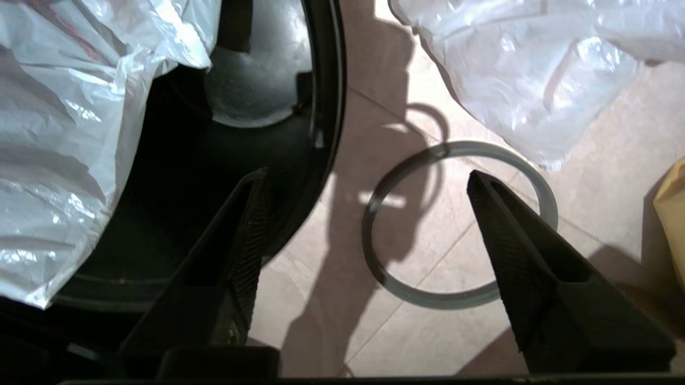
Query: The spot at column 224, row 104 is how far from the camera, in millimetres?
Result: Somewhere near 402 mm.
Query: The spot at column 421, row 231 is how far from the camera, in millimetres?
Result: Somewhere near 472 mm.
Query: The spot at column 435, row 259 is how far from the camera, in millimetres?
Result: Somewhere near 494 mm.
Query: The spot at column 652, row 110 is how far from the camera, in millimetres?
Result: Somewhere near 379 mm.
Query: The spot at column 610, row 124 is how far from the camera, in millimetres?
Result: Somewhere near 389 mm.
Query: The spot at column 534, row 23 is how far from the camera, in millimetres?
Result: Somewhere near 235 mm.
